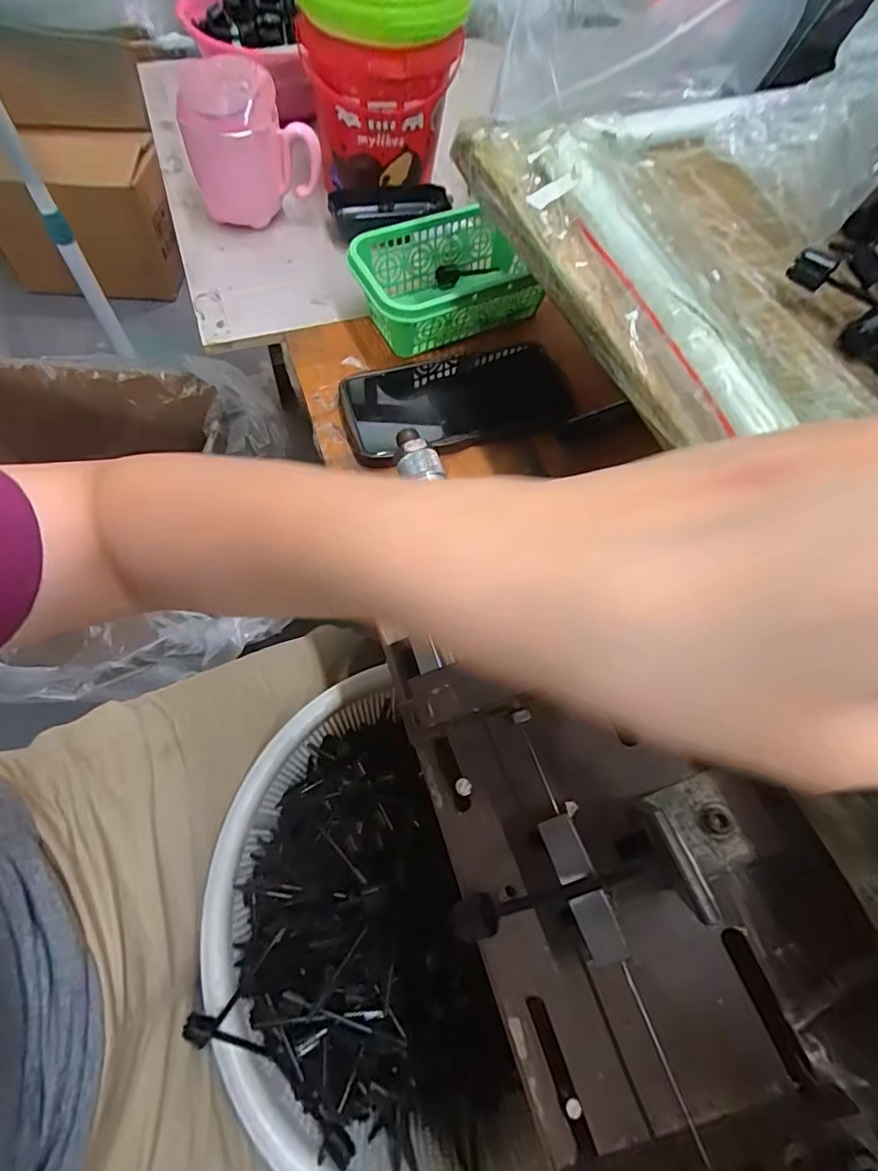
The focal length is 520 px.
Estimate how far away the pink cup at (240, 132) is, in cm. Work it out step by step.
Opposite edges: (243, 56), (243, 229)
Real size ≈ 15.0 cm
Apparent size = 229 - 56 = 173 px
Distance = focal length * real size / apparent size = 520 * 15.0 / 173 = 45.1 cm
